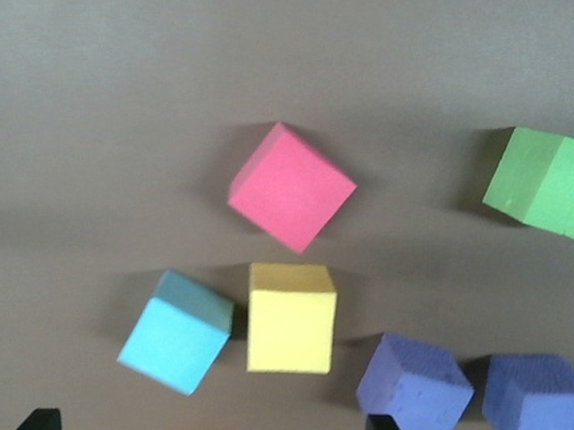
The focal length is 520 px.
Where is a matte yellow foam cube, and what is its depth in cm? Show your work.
Pixel: (290, 296)
Edge pixels: (289, 372), (293, 265)
Size in the image = √((293 − 289)² + (372 − 265)²) = 107 px
True size ≈ 8.1 cm
Distance = focal length × true size ÷ size in the image = 520 × 8.1 ÷ 107 = 39.4 cm
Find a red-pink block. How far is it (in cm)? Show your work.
Pixel: (288, 189)
Edge pixels: (259, 225), (318, 153)
Size in the image = √((318 − 259)² + (225 − 153)²) = 93 px
True size ≈ 6.1 cm
Distance = focal length × true size ÷ size in the image = 520 × 6.1 ÷ 93 = 34.1 cm
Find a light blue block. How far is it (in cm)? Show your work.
Pixel: (181, 332)
Edge pixels: (156, 379), (205, 287)
Size in the image = √((205 − 156)² + (379 − 287)²) = 104 px
True size ≈ 8.1 cm
Distance = focal length × true size ÷ size in the image = 520 × 8.1 ÷ 104 = 40.5 cm
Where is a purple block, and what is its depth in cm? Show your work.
Pixel: (416, 382)
Edge pixels: (369, 364), (459, 415)
Size in the image = √((459 − 369)² + (415 − 364)²) = 103 px
True size ≈ 7.9 cm
Distance = focal length × true size ÷ size in the image = 520 × 7.9 ÷ 103 = 39.9 cm
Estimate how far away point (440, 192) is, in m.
0.40
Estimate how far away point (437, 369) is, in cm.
40.3
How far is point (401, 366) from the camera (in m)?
0.39
